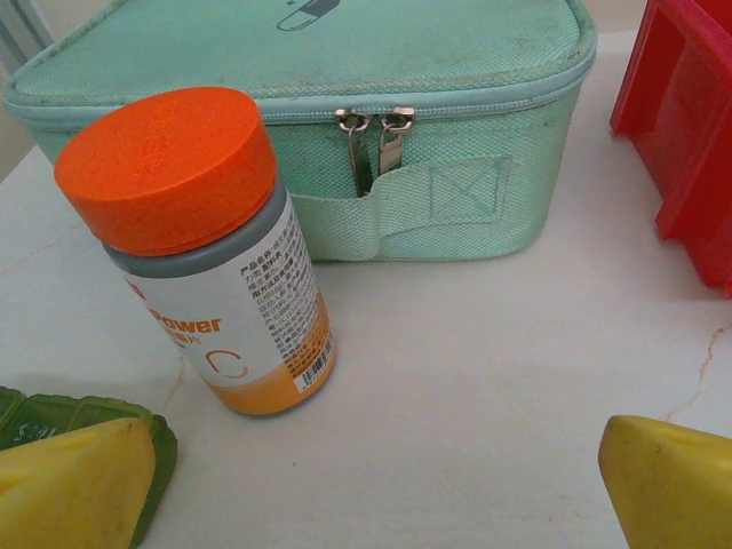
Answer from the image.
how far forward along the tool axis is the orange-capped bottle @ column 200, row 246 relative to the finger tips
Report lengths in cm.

About 3.2 cm.

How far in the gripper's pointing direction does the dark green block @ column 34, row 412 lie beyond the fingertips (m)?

That'd be 0.050 m.

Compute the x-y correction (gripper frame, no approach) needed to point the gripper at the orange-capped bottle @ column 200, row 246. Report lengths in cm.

It's 4.2 cm to the left and 3.1 cm up.

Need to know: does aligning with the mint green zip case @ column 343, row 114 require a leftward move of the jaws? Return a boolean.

True

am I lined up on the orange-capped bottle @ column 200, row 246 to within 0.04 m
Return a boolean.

False

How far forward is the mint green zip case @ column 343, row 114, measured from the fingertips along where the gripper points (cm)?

9.8 cm from the fingertips.

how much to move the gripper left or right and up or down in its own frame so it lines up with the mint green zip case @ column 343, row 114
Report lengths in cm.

The sideways and vertical offset from the gripper's axis to the mint green zip case @ column 343, row 114 is 1.0 cm to the left and 5.4 cm up.

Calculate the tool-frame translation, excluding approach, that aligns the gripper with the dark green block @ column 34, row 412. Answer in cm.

The sideways and vertical offset from the gripper's axis to the dark green block @ column 34, row 412 is 11.9 cm to the left and 4.0 cm down.

